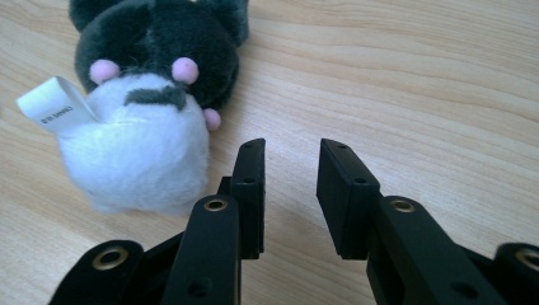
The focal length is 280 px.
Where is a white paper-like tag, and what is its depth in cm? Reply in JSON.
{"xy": [55, 108], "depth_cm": 8.1}
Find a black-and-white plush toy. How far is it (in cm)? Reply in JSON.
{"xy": [150, 108], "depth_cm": 9.3}
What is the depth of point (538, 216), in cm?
12.8
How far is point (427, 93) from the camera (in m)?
0.155
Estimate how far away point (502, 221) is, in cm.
12.7
